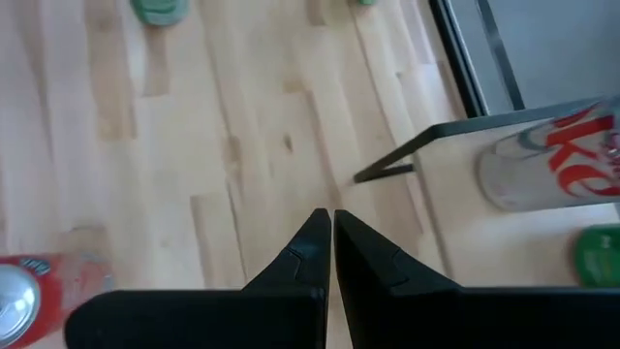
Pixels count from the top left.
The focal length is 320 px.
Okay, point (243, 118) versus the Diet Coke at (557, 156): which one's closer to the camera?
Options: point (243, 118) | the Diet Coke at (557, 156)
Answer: the Diet Coke at (557, 156)
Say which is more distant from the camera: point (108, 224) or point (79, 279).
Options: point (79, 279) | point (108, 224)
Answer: point (108, 224)
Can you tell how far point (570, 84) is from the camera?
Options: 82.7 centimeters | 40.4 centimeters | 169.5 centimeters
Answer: 169.5 centimeters
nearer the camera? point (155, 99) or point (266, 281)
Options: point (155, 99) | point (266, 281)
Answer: point (266, 281)
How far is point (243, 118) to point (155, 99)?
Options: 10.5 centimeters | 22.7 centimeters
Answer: 10.5 centimeters
